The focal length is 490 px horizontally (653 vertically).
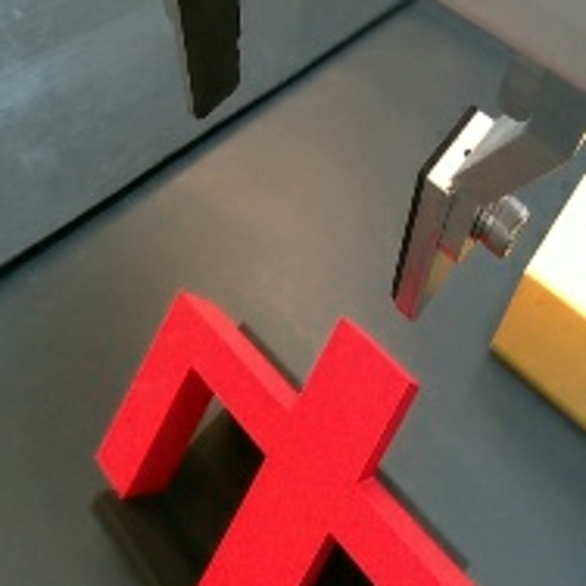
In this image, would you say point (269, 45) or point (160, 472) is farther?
point (269, 45)

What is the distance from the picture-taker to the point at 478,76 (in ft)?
1.501

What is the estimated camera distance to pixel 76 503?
0.228 m

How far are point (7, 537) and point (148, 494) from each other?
0.067 meters

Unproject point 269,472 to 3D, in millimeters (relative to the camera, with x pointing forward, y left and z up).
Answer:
(179, 9, -49)

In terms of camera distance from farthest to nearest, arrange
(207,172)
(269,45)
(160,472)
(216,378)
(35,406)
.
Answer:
(269,45), (207,172), (35,406), (160,472), (216,378)

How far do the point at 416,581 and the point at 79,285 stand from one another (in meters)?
0.230

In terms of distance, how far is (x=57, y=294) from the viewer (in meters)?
0.289

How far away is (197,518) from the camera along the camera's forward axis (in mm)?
224

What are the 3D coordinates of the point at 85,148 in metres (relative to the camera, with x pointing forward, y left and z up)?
(0.315, 0.137, 0.072)

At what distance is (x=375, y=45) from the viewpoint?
1.547ft

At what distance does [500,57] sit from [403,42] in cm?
9.6

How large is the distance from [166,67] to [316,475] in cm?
26.9

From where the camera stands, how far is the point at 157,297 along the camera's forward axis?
0.294 m

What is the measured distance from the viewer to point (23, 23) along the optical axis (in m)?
0.299

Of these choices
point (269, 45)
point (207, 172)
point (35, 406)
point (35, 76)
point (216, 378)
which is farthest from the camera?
point (269, 45)

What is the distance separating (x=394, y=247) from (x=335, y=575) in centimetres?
17.4

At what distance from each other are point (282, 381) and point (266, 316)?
9.7 cm

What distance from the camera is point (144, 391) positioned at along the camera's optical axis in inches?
8.01

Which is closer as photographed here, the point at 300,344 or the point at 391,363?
the point at 391,363

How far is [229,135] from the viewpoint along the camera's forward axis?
1.247 feet

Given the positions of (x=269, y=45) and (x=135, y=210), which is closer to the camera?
(x=135, y=210)

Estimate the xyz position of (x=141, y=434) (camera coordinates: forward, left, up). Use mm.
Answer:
(201, 63, -44)
